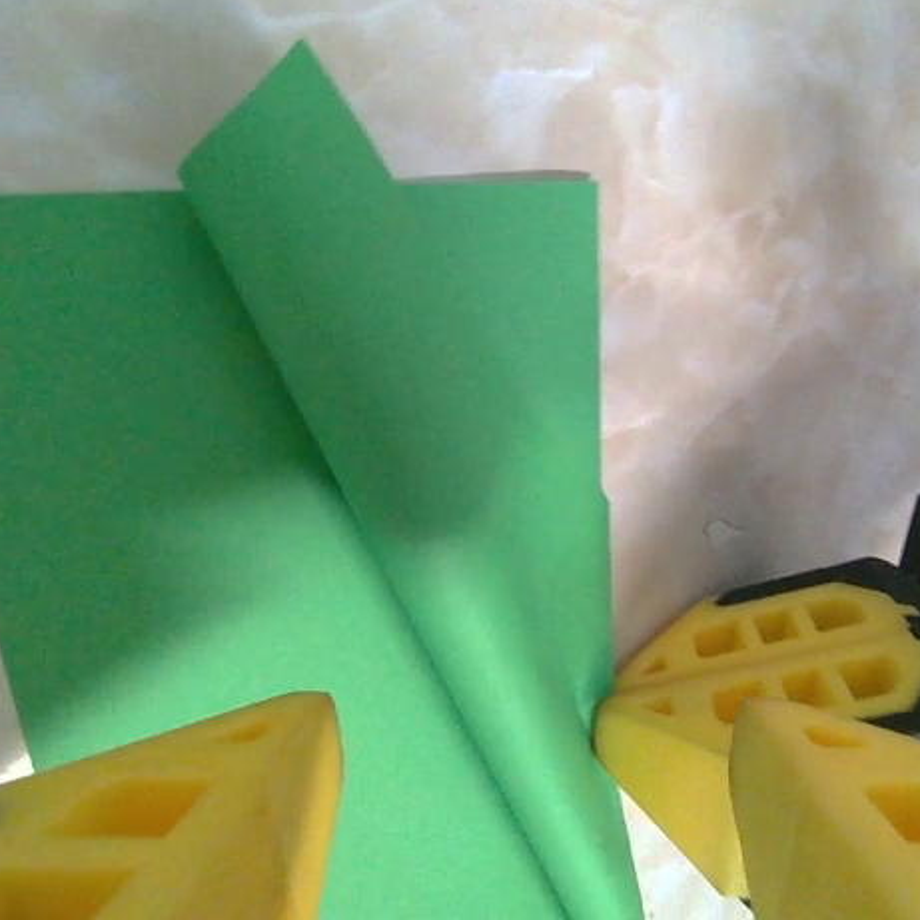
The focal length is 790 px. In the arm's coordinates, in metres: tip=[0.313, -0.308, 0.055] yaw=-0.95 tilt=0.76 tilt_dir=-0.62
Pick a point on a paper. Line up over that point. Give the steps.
Paper: at (304, 521)
Spot straight below the gripper: (366, 624)
Error right in the picture ≈ -0.009 m
Error up in the picture ≈ 0.019 m
Picture right, in the arm's axes = (cos(yaw), sin(yaw)) = (cos(-0.95), sin(-0.95)) = (0.582, -0.813)
Picture up, in the arm's axes = (-sin(yaw), cos(yaw)) = (0.813, 0.582)
Move = error right · picture right + error up · picture up = -0.009 · (0.582, -0.813) + 0.019 · (0.813, 0.582) = (0.010, 0.018) m
Target = tip + move = (0.313, -0.308) + (0.010, 0.018) = (0.323, -0.290) m
Distance to move = √(0.010² + 0.018²) = 0.021 m
Lined up already (within 0.02 m)? 0.021 ≥ 0.02, so no
